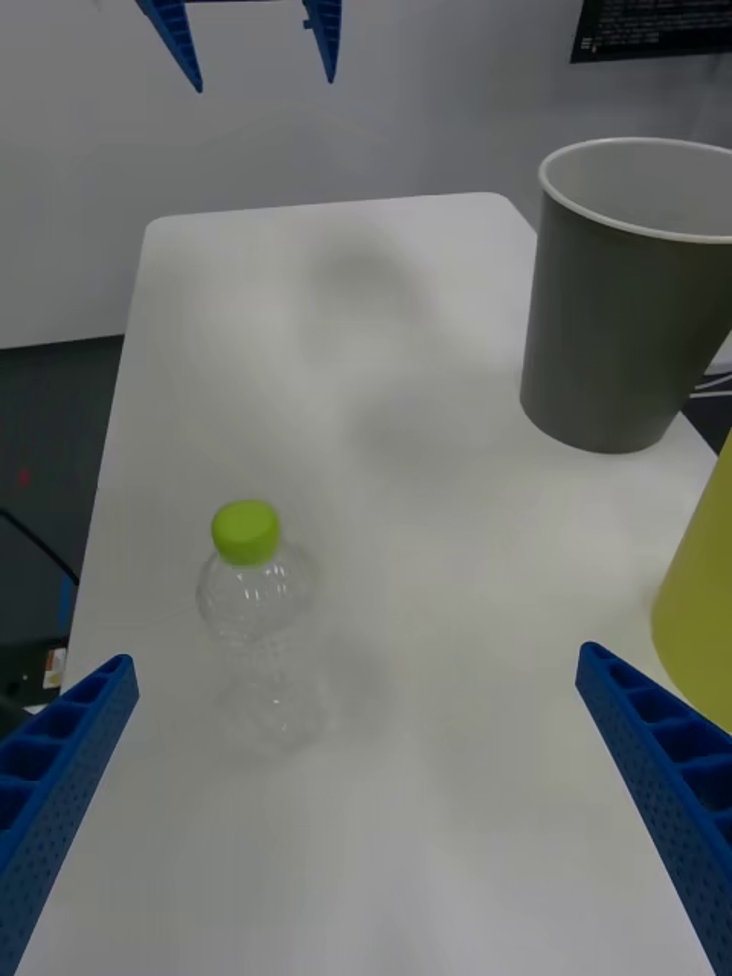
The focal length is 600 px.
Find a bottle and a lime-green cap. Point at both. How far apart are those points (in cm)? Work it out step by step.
Bottle: pixel (258, 598), depth: about 28.0 cm
Lime-green cap: pixel (240, 534), depth: about 26.5 cm
Gap in the image plane: about 3.1 cm
Depth gap = 28.0 - 26.5 = 1.5 cm
Distance = sqrt(gap in the image plane^2 + depth gap^2) = sqrt(3.1^2 + 1.5^2) = 3.4 cm
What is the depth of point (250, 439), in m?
0.60
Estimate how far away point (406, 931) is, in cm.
32.9
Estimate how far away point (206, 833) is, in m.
0.36
